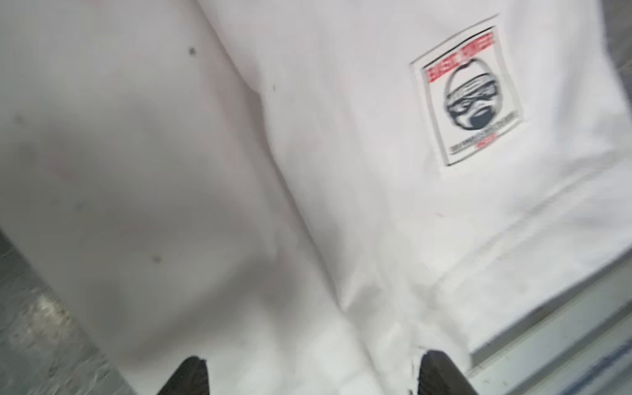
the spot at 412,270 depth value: 14.8 cm
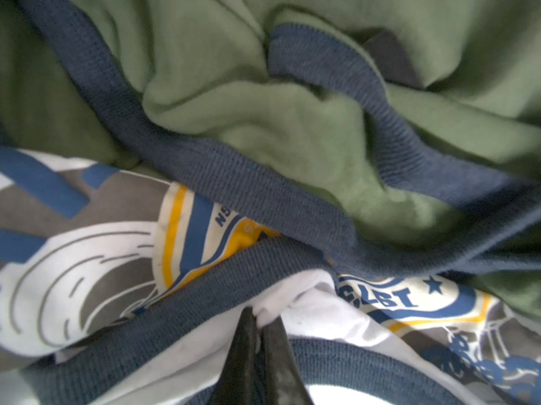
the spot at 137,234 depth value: 6.5 cm
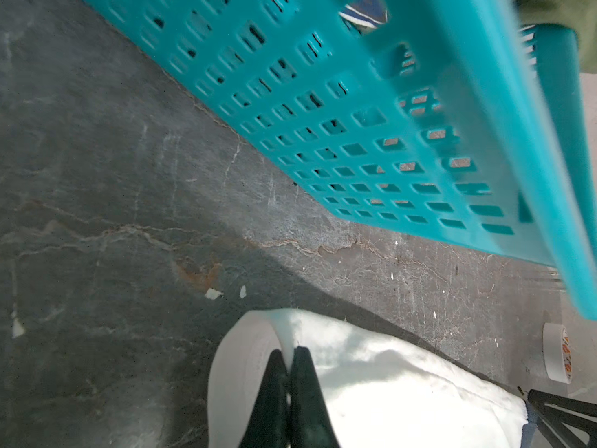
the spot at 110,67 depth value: 9.6 cm
